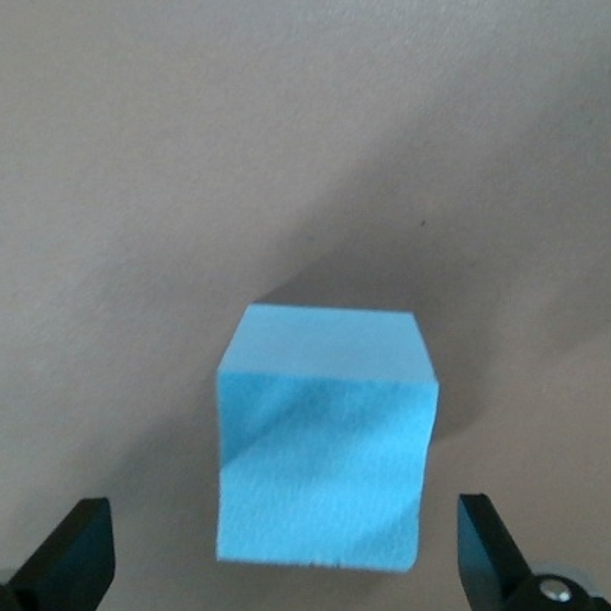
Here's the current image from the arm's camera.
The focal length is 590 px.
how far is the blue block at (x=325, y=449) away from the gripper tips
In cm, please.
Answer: Approximately 3.1 centimeters.
